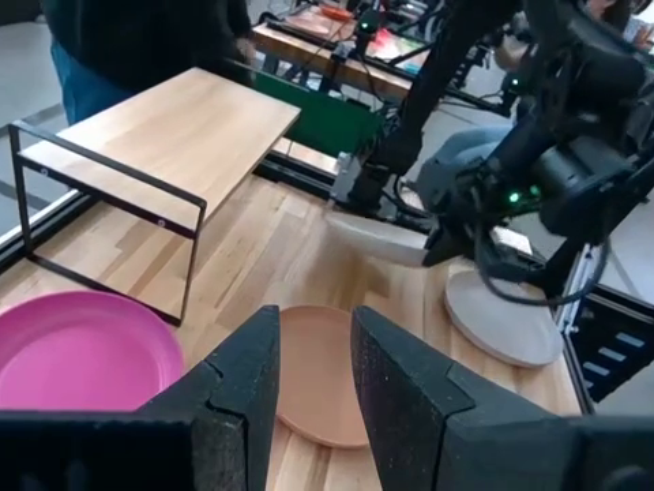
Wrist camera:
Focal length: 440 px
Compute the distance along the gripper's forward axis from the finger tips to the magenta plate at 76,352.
28.5 centimetres forward.
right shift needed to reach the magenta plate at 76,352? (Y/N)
N
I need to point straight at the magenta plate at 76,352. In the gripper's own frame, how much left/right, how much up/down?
21.8 centimetres left and 19.5 centimetres down.
